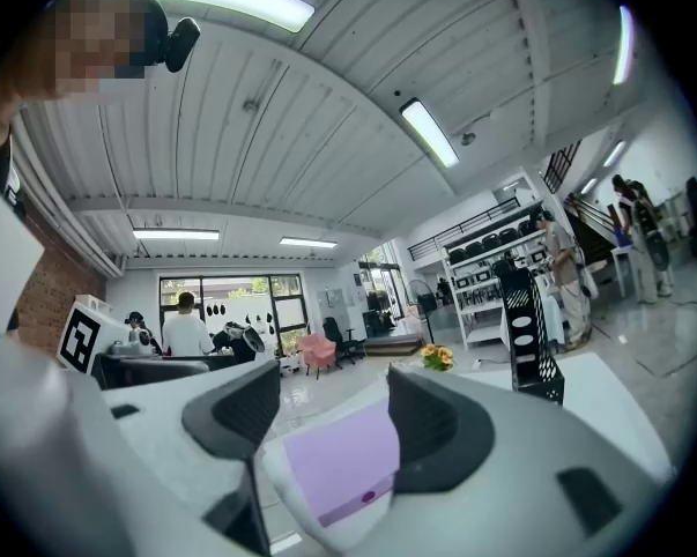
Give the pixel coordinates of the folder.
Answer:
(346,459)

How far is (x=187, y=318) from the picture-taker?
1.18 meters

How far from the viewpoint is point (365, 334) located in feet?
16.61

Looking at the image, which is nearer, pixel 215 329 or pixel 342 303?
pixel 215 329

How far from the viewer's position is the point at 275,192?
2.12m

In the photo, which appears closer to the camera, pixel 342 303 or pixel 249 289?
pixel 249 289

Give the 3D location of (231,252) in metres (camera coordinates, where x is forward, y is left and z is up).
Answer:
(3.214, 2.462, 0.564)

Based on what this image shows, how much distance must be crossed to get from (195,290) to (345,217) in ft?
11.60

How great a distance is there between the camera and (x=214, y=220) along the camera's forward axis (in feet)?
7.03

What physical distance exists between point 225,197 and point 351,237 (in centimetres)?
282.4

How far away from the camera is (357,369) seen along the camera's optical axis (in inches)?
129.07

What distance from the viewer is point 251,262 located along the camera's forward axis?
368.0 centimetres

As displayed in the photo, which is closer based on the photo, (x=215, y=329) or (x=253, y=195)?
(x=253, y=195)

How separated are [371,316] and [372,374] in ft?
8.39

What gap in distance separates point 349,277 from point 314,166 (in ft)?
12.69

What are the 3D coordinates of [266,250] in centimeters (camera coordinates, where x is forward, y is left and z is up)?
(362.8, 183.1, 64.4)

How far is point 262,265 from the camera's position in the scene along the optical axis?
12.717ft

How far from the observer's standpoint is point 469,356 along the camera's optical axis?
2.25 meters

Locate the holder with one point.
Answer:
(531,336)
